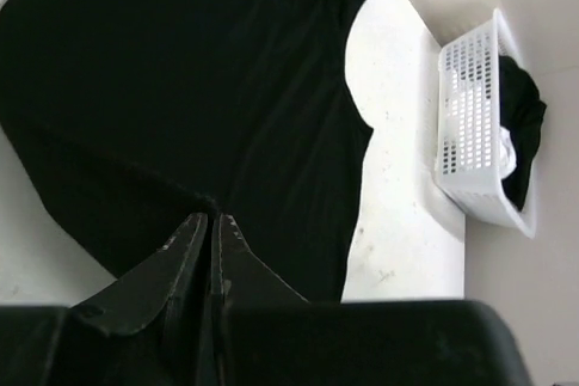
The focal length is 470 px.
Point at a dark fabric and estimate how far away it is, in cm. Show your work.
Position in the image: (523, 109)
Edge pixels: (522, 70), (526, 200)
Size in the image = √((526 - 522)² + (200 - 70)²) = 130 px
Actual size ≈ 24.3 cm
Distance from the camera = focal length × actual size / size in the image = 470 × 24.3 / 130 = 87.9 cm
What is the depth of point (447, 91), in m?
0.801
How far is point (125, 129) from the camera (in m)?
0.337
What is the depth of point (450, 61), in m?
0.815
